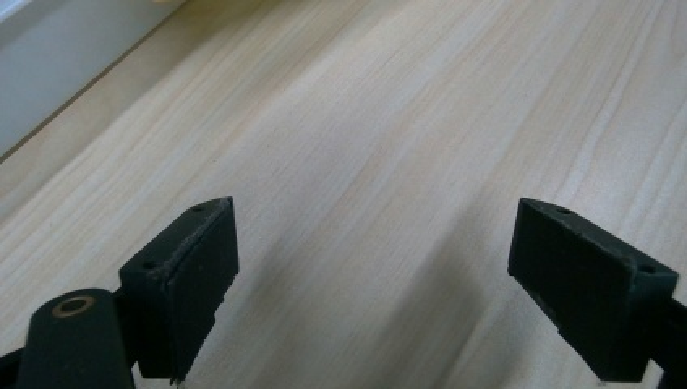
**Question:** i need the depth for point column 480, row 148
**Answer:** 12.9 centimetres, roughly.

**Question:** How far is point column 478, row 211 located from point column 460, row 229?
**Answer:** Close to 0.9 centimetres.

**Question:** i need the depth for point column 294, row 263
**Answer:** 11.6 centimetres or so.

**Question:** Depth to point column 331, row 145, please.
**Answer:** That's 13.1 centimetres.

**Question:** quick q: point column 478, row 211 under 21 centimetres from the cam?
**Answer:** Yes

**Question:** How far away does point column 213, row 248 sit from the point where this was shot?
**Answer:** The depth is 7.8 centimetres.

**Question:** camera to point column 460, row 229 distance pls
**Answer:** Estimated at 11.9 centimetres.

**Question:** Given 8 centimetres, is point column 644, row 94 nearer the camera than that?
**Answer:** No

